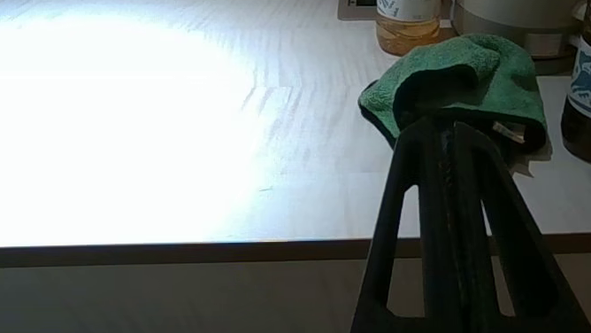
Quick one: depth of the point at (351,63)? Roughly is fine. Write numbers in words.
twenty-two inches

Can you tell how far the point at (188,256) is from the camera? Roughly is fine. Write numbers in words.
sixteen inches

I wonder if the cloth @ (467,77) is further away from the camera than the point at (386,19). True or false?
false

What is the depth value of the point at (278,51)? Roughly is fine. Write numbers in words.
twenty-three inches

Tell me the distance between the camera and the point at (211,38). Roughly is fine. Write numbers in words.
twenty-four inches

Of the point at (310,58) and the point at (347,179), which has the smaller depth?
the point at (347,179)

